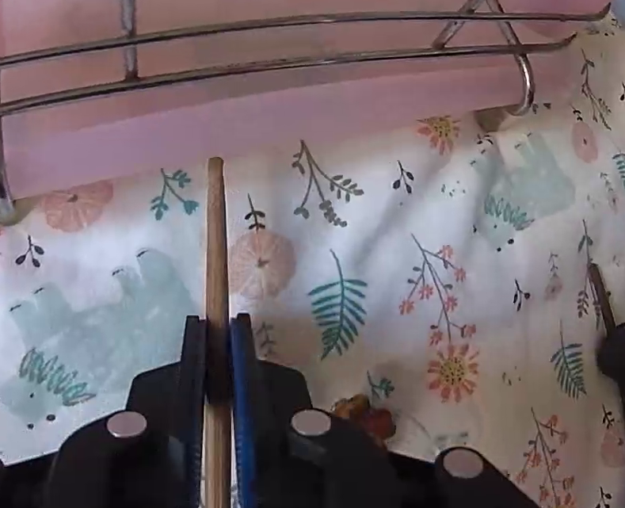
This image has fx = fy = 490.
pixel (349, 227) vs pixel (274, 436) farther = pixel (349, 227)
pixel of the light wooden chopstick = (217, 248)
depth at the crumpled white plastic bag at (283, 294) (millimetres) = not in this picture
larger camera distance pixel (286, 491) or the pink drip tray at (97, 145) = pink drip tray at (97, 145)
